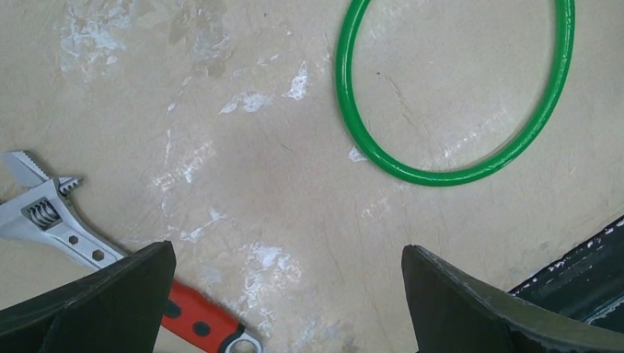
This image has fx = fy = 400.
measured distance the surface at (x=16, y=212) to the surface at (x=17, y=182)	24 mm.
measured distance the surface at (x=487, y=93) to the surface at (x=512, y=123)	34 mm.
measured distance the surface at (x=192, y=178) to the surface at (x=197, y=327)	116 mm.
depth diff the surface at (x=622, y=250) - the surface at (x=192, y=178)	47 mm.
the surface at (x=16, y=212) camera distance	278 mm.
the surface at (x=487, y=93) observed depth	321 mm.
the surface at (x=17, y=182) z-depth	287 mm.
